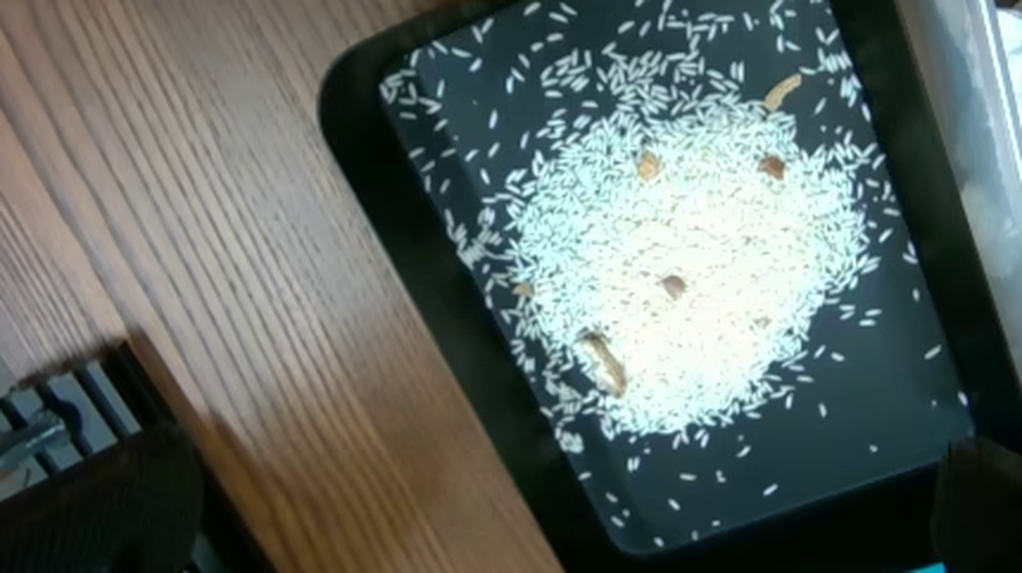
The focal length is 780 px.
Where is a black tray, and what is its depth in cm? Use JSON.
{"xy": [866, 450], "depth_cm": 33.3}
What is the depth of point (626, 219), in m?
0.304
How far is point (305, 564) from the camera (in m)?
0.372
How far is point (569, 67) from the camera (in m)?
0.287
